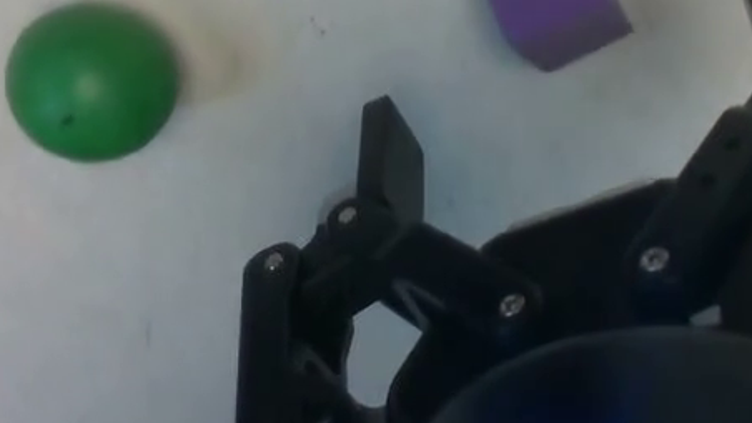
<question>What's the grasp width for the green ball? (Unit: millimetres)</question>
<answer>about 44 millimetres</answer>
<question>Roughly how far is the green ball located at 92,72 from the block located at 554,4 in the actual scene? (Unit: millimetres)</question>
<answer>about 120 millimetres</answer>
